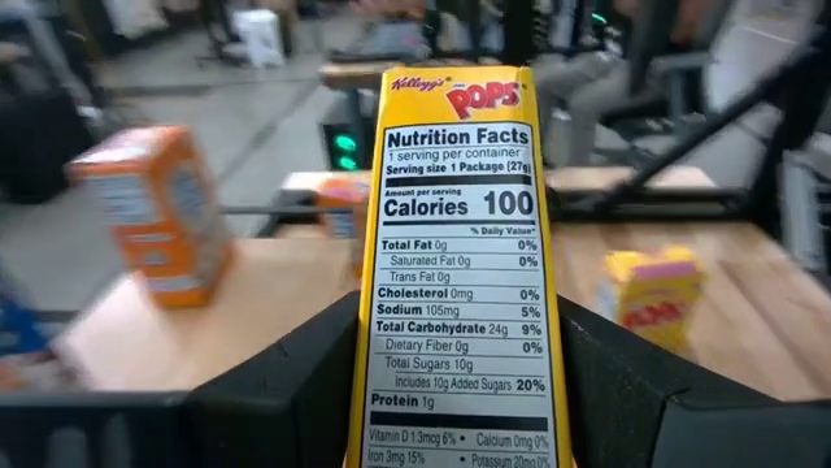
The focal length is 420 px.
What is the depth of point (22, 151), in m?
2.47
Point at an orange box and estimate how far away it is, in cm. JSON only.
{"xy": [143, 173], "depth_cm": 25.7}
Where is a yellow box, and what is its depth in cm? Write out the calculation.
Position in the image: (651, 293)
Endpoints: (608, 277), (693, 304)
Apparent size = √((693 - 608)² + (304 - 277)²) = 89 px
Actual size ≈ 7.9 cm
Distance from the camera = focal length × actual size / apparent size = 420 × 7.9 / 89 = 37.3 cm
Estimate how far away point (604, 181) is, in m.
0.74
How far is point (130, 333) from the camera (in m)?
0.30
